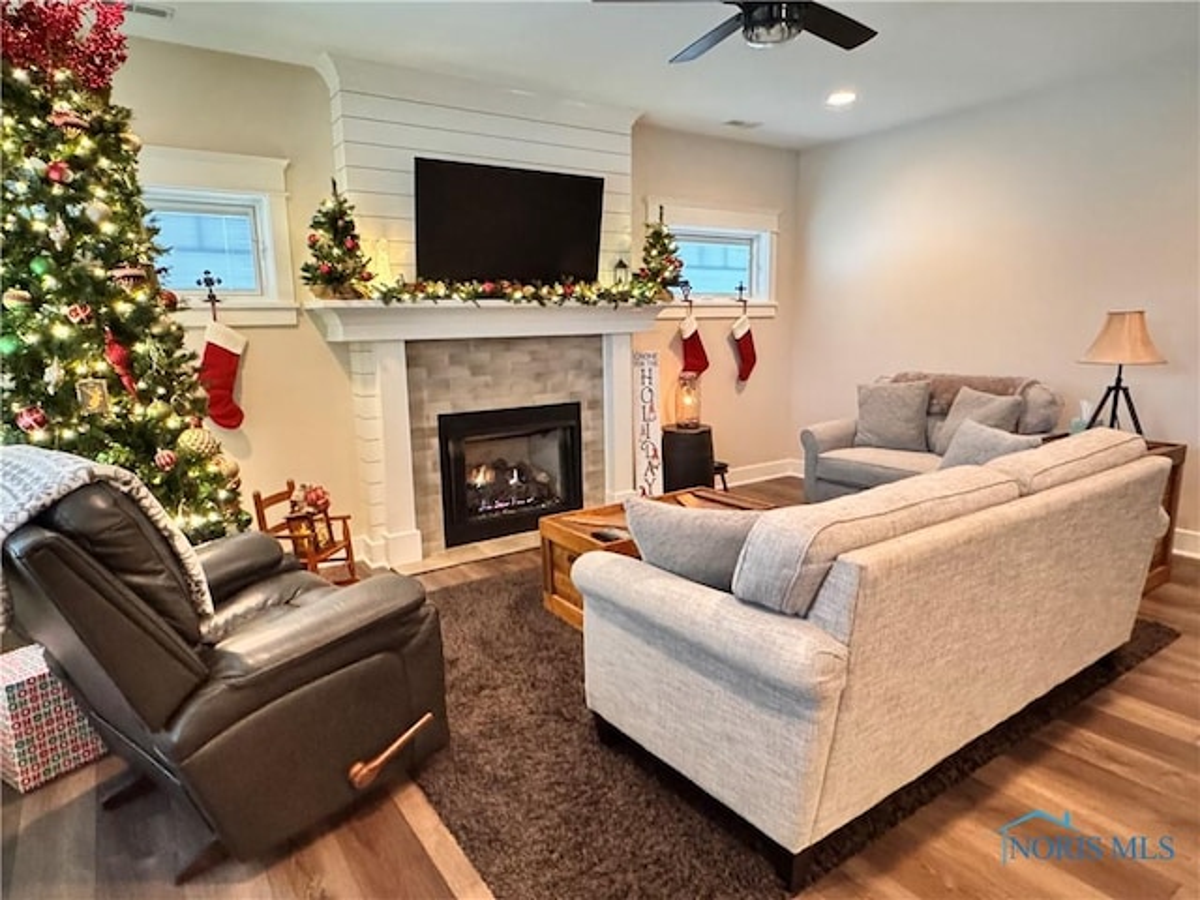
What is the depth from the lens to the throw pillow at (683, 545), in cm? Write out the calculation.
Edge pixels: (624, 506), (756, 521)
Actual span across the view ~ 35.9 cm
Span in the image = sqrt((756 - 624)**2 + (521 - 506)**2) = 133 px
Focal length ~ 690 px
Distance = focal length * actual span / span in the image = 690 * 35.9 / 133 = 186.2 cm
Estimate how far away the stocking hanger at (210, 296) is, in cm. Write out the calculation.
Edge pixels: (200, 276), (218, 321)
Actual span across the view ~ 24.8 cm
Span in the image = sqrt((218 - 200)**2 + (321 - 276)**2) = 48 px
Distance = focal length * actual span / span in the image = 690 * 24.8 / 48 = 356.5 cm
